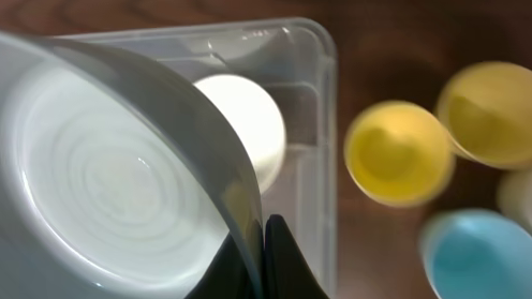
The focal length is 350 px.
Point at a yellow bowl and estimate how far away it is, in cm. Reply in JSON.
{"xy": [399, 148], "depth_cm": 31.5}
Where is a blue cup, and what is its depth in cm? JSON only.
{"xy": [487, 263], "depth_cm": 27.3}
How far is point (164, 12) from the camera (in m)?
0.432
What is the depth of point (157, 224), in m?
0.131
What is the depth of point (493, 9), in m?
0.339
